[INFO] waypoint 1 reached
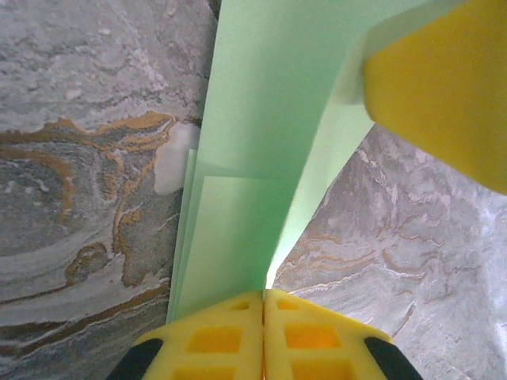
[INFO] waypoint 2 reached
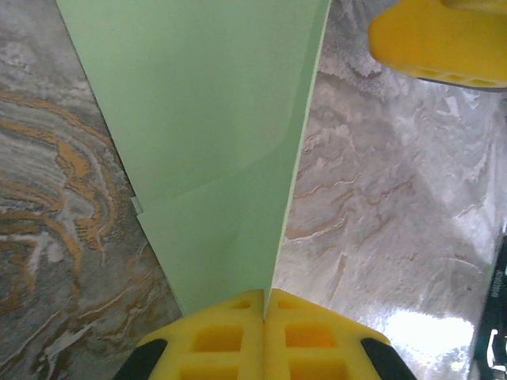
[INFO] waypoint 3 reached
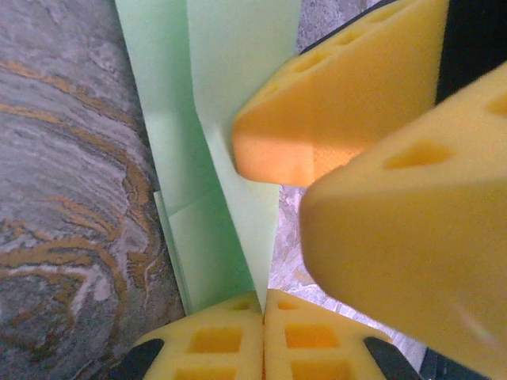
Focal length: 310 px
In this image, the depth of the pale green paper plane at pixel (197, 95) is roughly 2.8 inches.
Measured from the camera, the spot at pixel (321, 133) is 2.8 inches away.
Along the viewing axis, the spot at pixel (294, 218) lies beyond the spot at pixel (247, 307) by 1.6 inches.
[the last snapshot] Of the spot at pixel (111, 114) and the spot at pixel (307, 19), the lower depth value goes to the spot at pixel (111, 114).
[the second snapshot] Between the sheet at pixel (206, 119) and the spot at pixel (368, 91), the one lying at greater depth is the spot at pixel (368, 91).
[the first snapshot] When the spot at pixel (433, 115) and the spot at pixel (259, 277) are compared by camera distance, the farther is the spot at pixel (259, 277).
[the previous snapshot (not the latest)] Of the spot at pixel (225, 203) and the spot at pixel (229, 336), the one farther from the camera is the spot at pixel (225, 203).
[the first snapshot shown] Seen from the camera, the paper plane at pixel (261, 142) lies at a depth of 3.5 inches.
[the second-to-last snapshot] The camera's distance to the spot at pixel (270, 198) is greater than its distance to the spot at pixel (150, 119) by 1.2 inches.
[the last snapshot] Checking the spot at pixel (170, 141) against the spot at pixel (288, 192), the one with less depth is the spot at pixel (170, 141).
